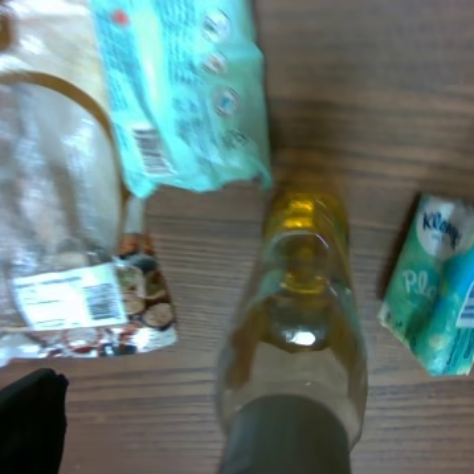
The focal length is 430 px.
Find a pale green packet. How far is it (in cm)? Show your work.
Pixel: (180, 54)
Endpoints: (108, 99), (261, 85)
Span in pixels = √((261 - 108)² + (99 - 85)²) = 154 px
Physical span ≈ 6.9 cm
Distance = focal length × physical span / span in pixels = 430 × 6.9 / 154 = 19.3 cm
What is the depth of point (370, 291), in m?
0.24
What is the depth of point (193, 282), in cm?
25.1
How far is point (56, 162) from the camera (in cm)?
20.2
